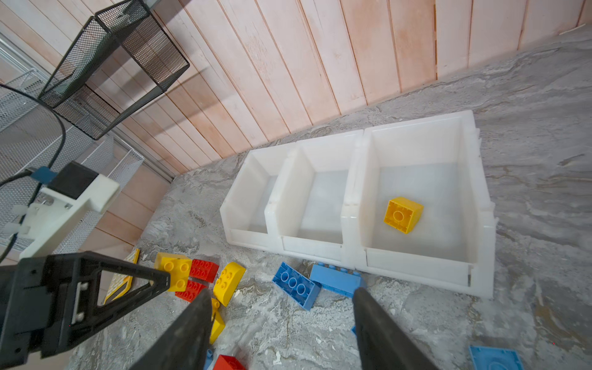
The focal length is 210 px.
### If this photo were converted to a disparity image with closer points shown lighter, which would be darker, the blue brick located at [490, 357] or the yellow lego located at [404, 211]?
the yellow lego

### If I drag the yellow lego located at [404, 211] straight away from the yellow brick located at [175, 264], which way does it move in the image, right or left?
right

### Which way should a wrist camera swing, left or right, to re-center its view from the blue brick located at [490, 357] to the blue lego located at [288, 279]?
left

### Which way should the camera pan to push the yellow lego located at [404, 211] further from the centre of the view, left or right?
left

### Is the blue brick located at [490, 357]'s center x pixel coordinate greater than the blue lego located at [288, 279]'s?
yes

